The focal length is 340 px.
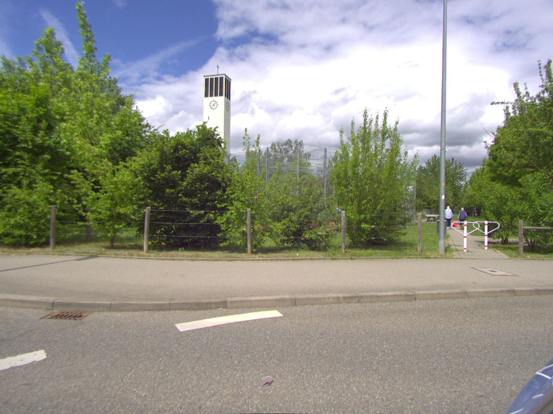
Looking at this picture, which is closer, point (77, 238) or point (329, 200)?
point (329, 200)

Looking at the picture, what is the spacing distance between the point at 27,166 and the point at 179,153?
13.3 ft

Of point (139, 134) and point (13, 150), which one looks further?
point (139, 134)

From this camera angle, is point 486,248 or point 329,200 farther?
point 486,248

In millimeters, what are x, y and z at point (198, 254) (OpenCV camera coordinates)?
(-1795, 1061, 7935)

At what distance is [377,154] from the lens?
9.69 meters

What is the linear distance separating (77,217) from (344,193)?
7.91m

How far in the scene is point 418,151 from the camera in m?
9.19

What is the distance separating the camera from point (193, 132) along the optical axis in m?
9.58

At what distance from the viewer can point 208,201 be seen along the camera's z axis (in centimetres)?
877

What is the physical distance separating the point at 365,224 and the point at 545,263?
171 inches

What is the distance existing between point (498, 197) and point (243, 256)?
10689 millimetres

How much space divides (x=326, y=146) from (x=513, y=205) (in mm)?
11781

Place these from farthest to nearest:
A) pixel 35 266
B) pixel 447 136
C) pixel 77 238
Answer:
pixel 77 238, pixel 447 136, pixel 35 266

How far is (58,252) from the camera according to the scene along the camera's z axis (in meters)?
7.85

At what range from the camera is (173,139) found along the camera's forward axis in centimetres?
880

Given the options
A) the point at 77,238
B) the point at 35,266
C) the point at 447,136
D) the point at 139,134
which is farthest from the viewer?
the point at 139,134

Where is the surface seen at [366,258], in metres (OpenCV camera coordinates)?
(2.18, 1.20, 8.36)

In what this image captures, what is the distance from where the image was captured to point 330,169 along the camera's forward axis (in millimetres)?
9636

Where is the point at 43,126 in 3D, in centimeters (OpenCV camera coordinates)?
(-634, -211, 920)

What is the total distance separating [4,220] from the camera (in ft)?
27.8

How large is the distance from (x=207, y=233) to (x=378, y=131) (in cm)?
548

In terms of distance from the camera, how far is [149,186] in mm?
8910
